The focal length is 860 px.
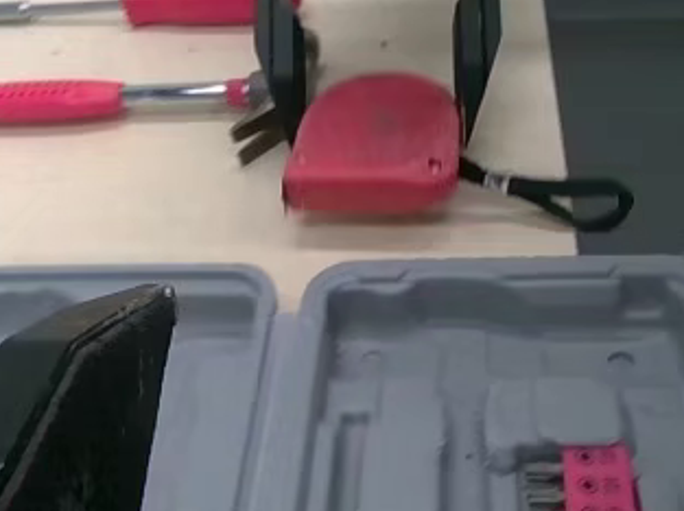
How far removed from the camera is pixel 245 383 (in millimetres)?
240

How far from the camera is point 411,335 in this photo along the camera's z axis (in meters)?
0.251

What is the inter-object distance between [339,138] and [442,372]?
0.092 metres

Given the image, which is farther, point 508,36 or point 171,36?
point 171,36

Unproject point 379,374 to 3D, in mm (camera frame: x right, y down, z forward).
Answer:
(11, 33, 241)

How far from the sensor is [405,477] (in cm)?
21.0

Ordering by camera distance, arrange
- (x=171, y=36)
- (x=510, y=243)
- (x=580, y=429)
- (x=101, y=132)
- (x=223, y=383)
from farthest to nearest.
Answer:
(x=171, y=36), (x=101, y=132), (x=510, y=243), (x=223, y=383), (x=580, y=429)

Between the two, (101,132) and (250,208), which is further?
(101,132)

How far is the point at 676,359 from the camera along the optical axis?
233mm

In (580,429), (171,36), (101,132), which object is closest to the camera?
(580,429)

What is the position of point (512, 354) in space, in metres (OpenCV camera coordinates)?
(0.049, 0.028, 0.243)

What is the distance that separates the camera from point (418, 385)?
0.229m

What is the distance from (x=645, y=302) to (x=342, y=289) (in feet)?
0.287

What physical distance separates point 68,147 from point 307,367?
0.176 meters

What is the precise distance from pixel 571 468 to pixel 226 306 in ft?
0.369

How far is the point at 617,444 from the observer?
8.17 inches

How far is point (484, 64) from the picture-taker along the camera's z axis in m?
0.288

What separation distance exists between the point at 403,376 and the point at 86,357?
0.169m

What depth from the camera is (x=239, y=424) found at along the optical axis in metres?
0.230

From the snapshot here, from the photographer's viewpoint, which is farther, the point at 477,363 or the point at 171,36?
the point at 171,36

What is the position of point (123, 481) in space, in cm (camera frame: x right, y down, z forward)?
(-2.0, 2.1, 8.1)

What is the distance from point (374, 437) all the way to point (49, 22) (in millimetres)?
313

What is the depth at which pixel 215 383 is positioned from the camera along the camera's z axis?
0.242 meters
